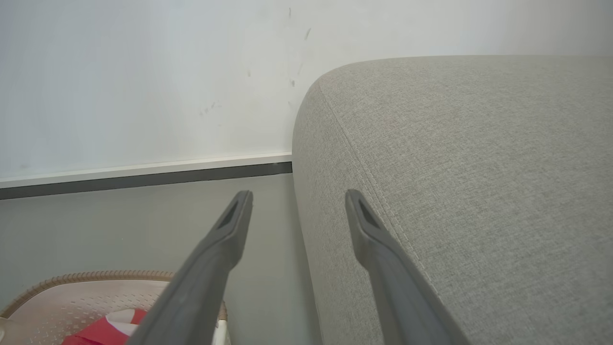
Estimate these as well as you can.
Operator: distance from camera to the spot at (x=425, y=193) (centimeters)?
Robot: 15.2 centimeters
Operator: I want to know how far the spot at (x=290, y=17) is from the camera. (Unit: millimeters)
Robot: 409 millimeters
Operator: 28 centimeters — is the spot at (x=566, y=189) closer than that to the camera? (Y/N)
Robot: Y
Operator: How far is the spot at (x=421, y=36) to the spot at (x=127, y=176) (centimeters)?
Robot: 75.4 centimeters
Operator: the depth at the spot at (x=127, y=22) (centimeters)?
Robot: 38.2 centimeters
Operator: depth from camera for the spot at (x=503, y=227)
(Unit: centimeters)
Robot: 12.3 centimeters
